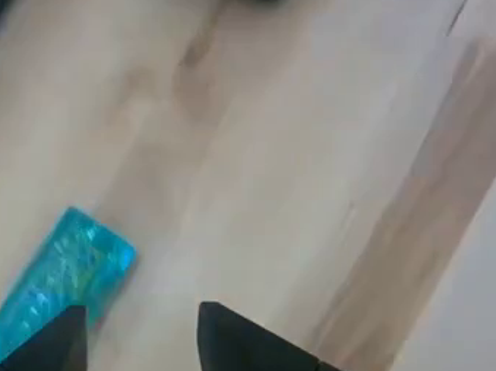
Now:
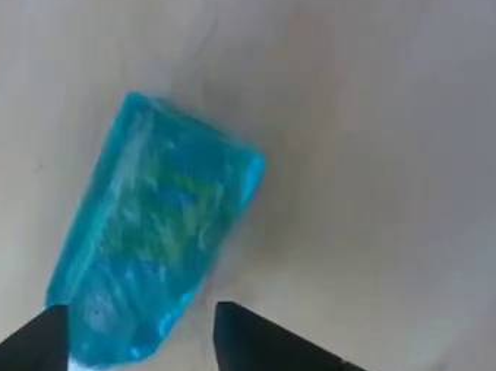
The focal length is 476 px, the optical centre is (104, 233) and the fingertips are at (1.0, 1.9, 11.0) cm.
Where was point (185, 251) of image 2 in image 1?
[82, 293]
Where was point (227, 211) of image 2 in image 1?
[112, 278]
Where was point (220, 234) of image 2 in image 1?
[105, 292]
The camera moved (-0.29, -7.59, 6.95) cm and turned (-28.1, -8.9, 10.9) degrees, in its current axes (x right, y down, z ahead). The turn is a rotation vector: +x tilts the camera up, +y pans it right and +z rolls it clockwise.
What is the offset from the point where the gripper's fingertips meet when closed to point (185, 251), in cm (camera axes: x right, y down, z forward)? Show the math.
In image 1: (82, 293)
Lens distortion: small
Without the rotation = (82, 293) rotated by (28.1, 8.9, -10.9) degrees = (147, 48)
Shift in y = 48 - 251 = -203 px
Pixels from centre = 48 - 233 = -185 px
Depth = (focal length × move down - pixels from centre × move ahead) / shift = (476 × (-7.59) - (-185) × 6.95) / (-203) = (-3612.84 - (-1285.75)) / (-203) = -2327.09 / (-203) = 11.5 cm
Right of the camera = (x - centre x) × depth / focal length = (185 - 104) × 11.5 / 476 = 2.0 cm
Down from the camera = (y - centre y) × depth / focal length = (251 - 233) × 11.5 / 476 = 0.4 cm
From the fingertips = (right, down, depth) - fingertips = (2.0, 0.4, 11.5) - (1.0, 1.9, 11.0) = (1.0, -1.5, 0.5) cm
Between the fingers? maybe
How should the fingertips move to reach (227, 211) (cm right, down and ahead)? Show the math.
In image 1: (112, 278)
Lens distortion: small
Without the rotation = (112, 278) rotated by (28.1, 8.9, -10.9) degrees = (177, 23)
Shift in y = 23 - 211 = -188 px
Pixels from centre = 23 - 233 = -210 px
Depth = (focal length × move down - pixels from centre × move ahead) / shift = (476 × (-7.59) - (-210) × 6.95) / (-188) = (-3612.84 - (-1459.5)) / (-188) = -2153.34 / (-188) = 11.5 cm
Right of the camera = (x - centre x) × depth / focal length = (227 - 104) × 11.5 / 476 = 3.0 cm
Down from the camera = (y - centre y) × depth / focal length = (211 - 233) × 11.5 / 476 = -0.5 cm
From the fingertips = (right, down, depth) - fingertips = (3.0, -0.5, 11.5) - (1.0, 1.9, 11.0) = (2.0, -2.4, 0.5) cm
Between the fingers? no
